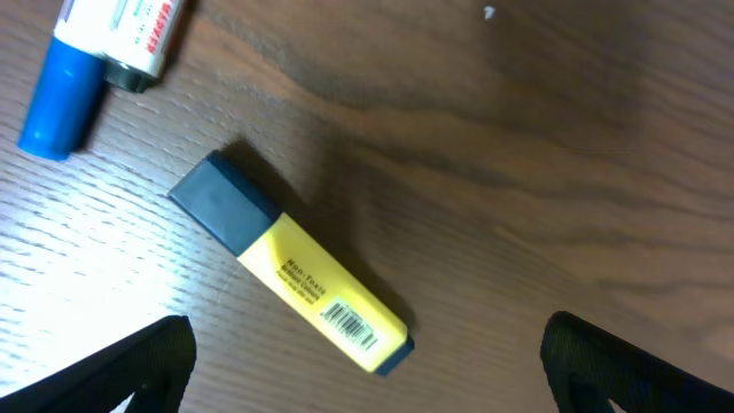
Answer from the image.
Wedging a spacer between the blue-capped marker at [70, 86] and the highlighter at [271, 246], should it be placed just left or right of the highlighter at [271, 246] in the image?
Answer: Left.
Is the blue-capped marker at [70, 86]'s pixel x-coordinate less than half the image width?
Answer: Yes.
